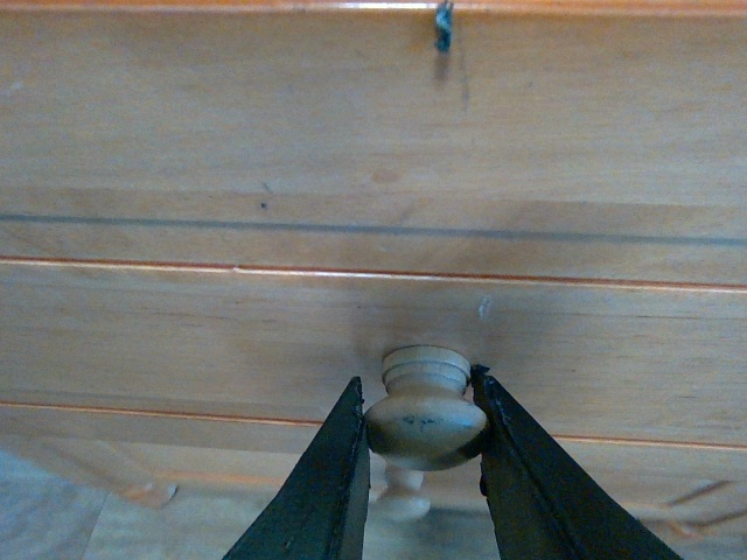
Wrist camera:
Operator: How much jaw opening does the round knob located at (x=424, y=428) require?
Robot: 1.9 centimeters
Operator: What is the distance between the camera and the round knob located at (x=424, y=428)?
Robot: 8.0 centimeters
